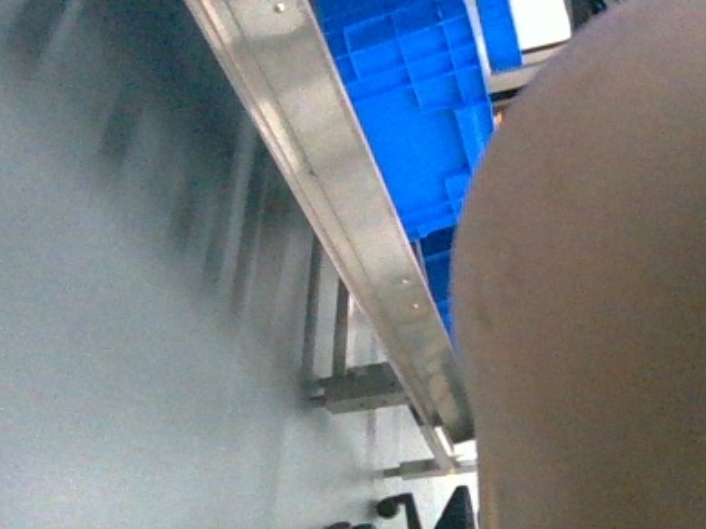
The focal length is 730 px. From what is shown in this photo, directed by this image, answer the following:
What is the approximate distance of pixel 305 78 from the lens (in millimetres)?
725

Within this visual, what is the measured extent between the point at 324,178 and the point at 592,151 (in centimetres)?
76.2

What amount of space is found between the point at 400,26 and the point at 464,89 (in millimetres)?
98

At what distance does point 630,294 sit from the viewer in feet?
0.166

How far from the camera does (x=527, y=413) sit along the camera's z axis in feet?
0.191

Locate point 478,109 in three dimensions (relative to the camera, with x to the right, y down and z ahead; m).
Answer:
(0.143, -0.176, 0.844)

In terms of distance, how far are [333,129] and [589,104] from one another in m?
0.724

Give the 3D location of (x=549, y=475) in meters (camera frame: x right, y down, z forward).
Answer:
(0.016, 0.017, 0.057)

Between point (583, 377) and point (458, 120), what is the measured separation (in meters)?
0.829

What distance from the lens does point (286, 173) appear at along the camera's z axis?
790 millimetres

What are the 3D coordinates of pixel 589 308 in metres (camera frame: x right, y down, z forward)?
(0.017, 0.003, 0.053)

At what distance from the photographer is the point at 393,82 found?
0.824 metres

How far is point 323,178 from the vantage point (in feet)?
2.658

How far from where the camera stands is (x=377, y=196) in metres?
0.834

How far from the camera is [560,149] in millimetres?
56

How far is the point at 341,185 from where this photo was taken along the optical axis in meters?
0.821

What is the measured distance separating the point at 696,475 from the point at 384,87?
2.644ft
